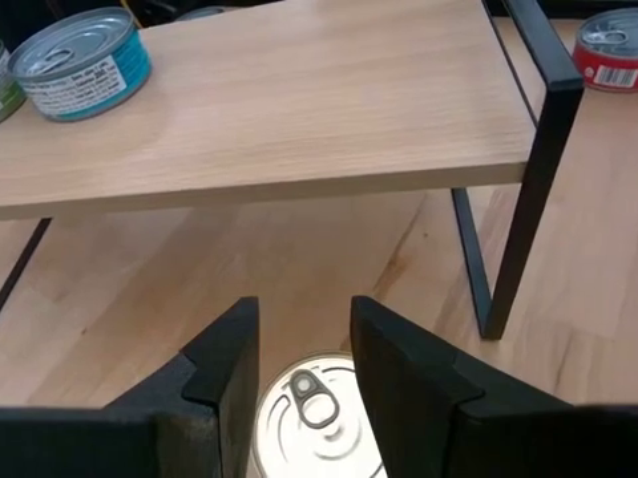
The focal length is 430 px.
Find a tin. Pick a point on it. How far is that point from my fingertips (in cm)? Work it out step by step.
Where the fingertips would meet: pixel (298, 319), depth ~ 11.0 cm
Tin: pixel (79, 65), depth ~ 24.1 cm
Ahead = object depth - fingertip depth = 24.1 - 11.0 = 13.1 cm
Right of the fingertips ~ -11.1 cm
Down from the fingertips ~ -12.0 cm
Distance = sqrt(ahead**2 + right**2 + down**2) = sqrt(13.1**2 + (-11.1)**2 + (-12.0)**2) = 20.9 cm
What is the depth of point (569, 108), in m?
0.14
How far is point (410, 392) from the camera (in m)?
0.07
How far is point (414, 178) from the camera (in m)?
0.18
